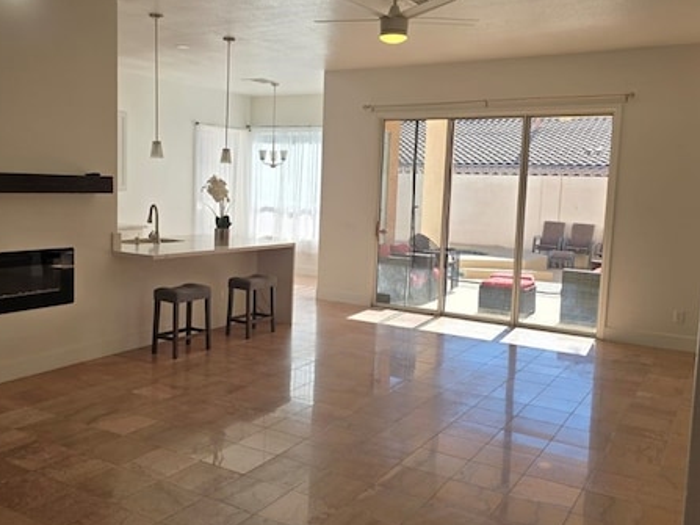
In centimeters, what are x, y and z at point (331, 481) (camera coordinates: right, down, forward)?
(-9, 108, 336)

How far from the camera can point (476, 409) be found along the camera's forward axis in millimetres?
4562

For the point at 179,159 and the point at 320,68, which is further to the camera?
the point at 179,159

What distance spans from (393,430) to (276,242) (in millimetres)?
3107

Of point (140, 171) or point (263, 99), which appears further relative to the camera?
point (263, 99)

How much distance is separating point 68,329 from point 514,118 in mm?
4882

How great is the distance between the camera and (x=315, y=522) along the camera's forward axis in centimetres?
294

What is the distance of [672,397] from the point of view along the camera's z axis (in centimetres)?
503

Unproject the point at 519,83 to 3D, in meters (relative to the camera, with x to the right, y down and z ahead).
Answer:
(1.74, -1.84, 7.05)

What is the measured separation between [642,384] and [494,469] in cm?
231

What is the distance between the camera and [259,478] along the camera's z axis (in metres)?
3.35

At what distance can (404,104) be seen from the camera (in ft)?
25.4

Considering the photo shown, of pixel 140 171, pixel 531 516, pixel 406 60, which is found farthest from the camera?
pixel 140 171

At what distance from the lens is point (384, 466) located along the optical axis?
11.7 feet

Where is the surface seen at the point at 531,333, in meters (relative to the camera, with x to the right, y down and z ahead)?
(1.89, 0.73, 7.15)

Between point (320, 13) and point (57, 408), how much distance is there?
3520mm

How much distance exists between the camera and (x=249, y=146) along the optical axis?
11.1 m

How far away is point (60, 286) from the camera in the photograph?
504 centimetres

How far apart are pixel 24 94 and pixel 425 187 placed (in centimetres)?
450

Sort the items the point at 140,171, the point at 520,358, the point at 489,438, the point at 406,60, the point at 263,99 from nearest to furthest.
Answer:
the point at 489,438 < the point at 520,358 < the point at 406,60 < the point at 140,171 < the point at 263,99

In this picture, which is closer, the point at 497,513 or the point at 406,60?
the point at 497,513

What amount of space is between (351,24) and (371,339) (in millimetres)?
2863

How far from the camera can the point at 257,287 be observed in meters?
6.43
